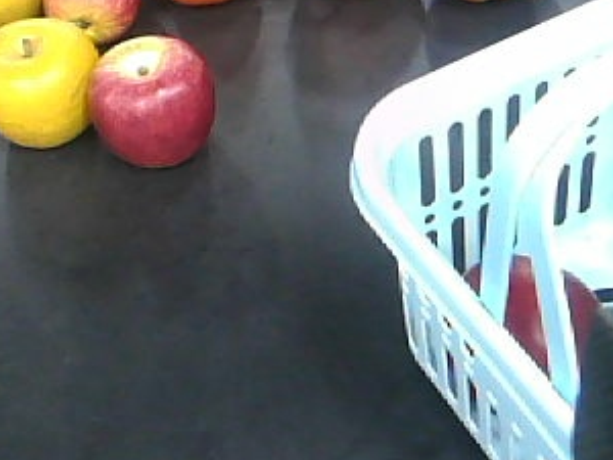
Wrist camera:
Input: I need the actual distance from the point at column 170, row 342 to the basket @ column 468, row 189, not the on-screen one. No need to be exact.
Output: Estimated: 18 centimetres.
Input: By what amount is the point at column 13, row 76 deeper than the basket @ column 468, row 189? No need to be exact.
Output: Around 11 centimetres, I think.
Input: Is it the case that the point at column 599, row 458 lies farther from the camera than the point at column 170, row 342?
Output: No
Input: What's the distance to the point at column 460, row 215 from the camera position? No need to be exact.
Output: The camera is 50 centimetres from the point at column 460, row 215.
